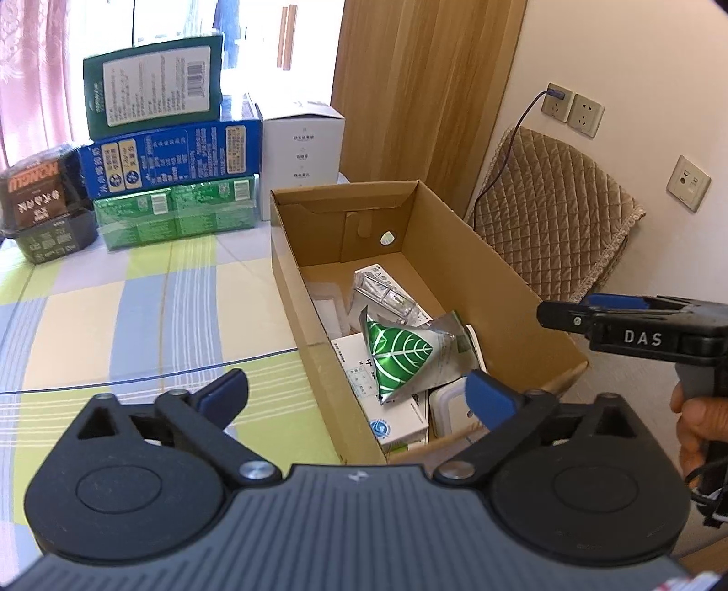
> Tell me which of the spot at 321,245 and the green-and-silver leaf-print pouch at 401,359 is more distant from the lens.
The spot at 321,245 is the farther one.
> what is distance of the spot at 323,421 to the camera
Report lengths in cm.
Its depth is about 32 centimeters.
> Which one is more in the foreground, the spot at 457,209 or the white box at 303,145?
The nearer one is the white box at 303,145.
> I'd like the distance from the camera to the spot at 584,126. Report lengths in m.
About 0.60 meters.
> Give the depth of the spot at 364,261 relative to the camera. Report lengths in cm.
About 51 centimeters.
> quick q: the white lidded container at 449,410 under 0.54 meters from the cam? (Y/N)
Y
